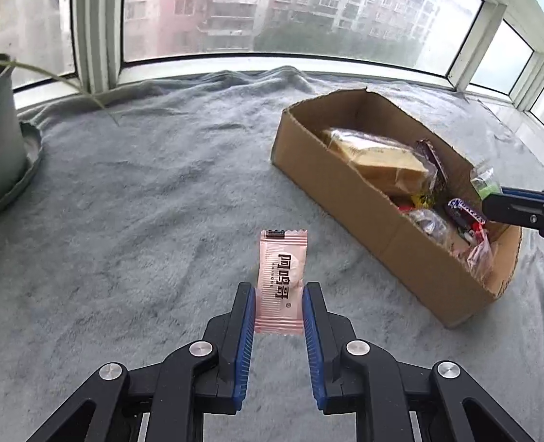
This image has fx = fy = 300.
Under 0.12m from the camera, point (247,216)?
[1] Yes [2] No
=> 2
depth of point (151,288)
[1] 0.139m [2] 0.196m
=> 2
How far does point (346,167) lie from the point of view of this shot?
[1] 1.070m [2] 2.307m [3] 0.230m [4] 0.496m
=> 3
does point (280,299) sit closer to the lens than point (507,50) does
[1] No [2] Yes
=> 2
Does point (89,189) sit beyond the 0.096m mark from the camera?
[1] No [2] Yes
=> 2
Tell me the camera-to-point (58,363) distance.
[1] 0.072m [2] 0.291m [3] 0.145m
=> 3
